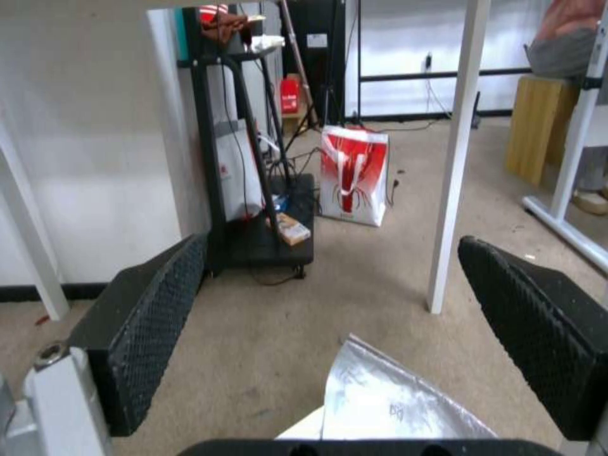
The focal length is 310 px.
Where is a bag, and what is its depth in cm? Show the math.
Pixel: (355, 154)
Opposite edges: (321, 174), (387, 177)
Span in pixels = √((387 - 321)² + (177 - 174)²) = 66 px
Physical span ≈ 28.3 cm
Distance from the camera = focal length × physical span / span in pixels = 310 × 28.3 / 66 = 132.9 cm
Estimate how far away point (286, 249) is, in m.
1.095
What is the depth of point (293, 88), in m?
2.395
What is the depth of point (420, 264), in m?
1.124
